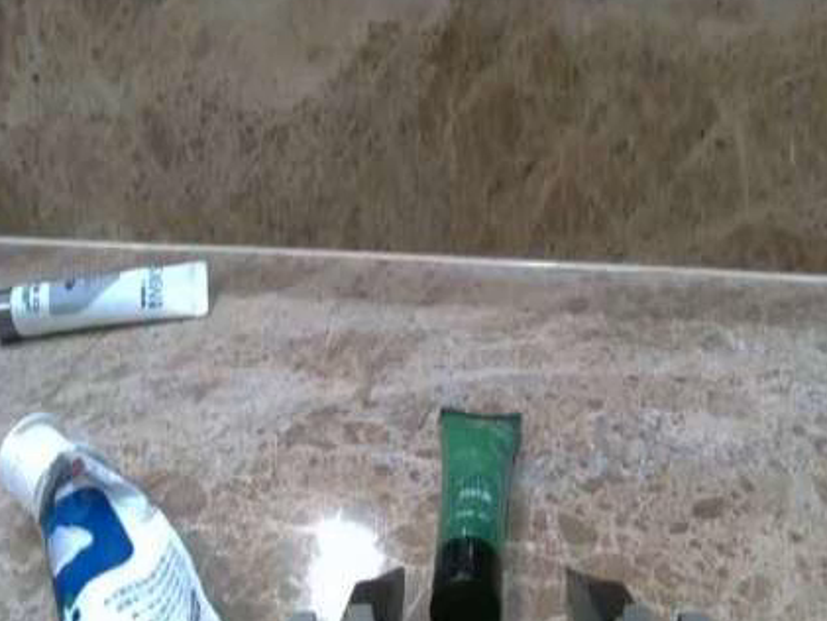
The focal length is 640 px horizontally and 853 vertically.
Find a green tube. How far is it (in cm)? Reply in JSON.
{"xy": [478, 441], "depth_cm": 26.6}
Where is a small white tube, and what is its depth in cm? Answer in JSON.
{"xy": [146, 293], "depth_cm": 36.7}
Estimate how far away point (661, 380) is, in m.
0.321
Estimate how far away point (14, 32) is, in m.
0.389
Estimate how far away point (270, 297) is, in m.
0.384
